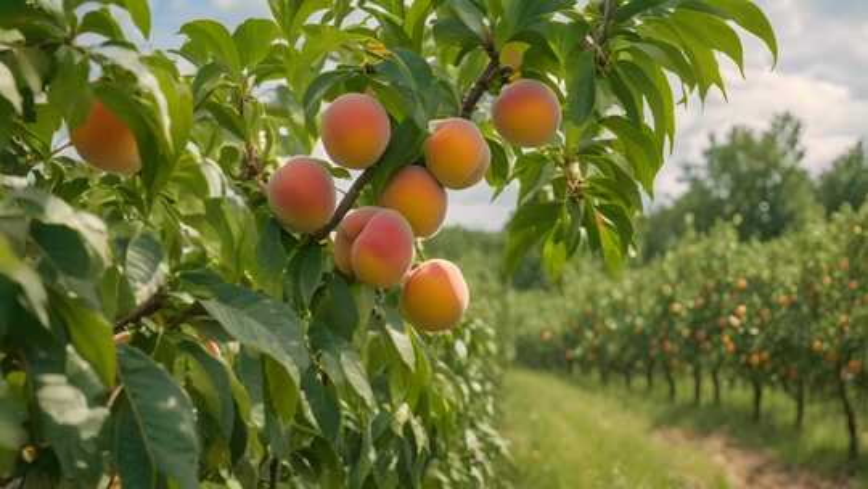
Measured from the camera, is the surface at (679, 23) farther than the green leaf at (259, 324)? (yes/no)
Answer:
Yes.
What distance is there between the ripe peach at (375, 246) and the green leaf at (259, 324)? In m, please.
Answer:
0.21
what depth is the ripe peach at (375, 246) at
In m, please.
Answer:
1.30
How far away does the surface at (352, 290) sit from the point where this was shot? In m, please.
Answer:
1.36
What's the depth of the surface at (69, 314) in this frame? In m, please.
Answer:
1.02
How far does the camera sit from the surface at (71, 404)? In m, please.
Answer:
1.00
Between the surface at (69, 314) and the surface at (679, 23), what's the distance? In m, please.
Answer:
0.72
